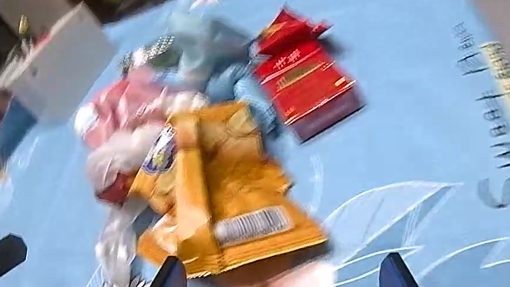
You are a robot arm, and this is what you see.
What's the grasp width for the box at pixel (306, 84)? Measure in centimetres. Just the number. 5.5
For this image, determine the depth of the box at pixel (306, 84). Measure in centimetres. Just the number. 26.8
